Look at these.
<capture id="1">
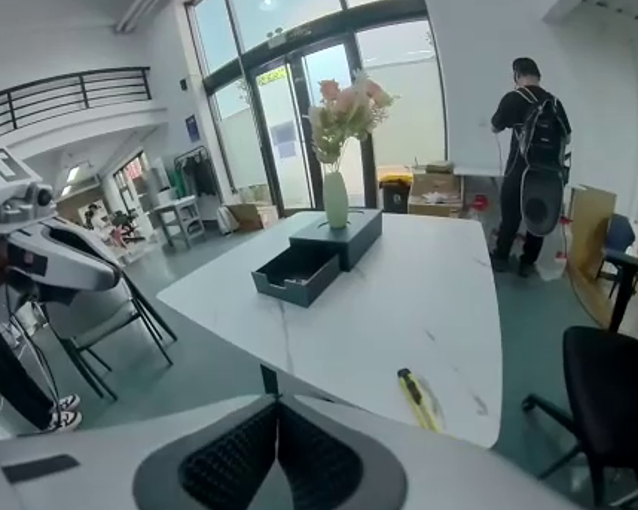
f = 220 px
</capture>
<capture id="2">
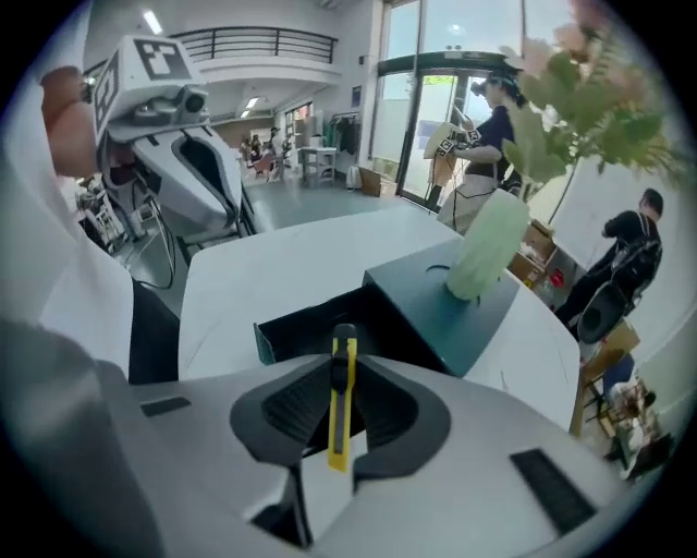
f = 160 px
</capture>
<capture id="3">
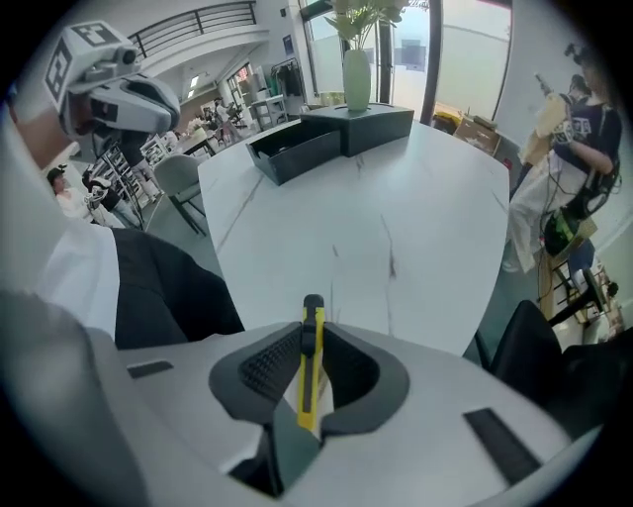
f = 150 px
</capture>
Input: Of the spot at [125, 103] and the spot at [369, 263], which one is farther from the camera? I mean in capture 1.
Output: spot at [125, 103]
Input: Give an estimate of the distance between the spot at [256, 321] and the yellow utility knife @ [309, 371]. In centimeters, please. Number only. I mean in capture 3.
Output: 6.2
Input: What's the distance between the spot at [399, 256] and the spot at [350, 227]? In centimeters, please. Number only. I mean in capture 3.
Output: 6.1
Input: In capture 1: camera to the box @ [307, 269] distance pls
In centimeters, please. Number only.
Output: 52.0
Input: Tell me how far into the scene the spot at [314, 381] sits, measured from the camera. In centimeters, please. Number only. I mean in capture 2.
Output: 8.3
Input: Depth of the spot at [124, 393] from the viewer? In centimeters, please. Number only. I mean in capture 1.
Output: 91.4
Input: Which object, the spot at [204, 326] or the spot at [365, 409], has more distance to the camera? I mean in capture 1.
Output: spot at [204, 326]
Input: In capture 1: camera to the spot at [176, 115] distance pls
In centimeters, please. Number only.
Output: 345.2
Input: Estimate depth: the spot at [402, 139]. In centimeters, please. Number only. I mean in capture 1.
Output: 275.0
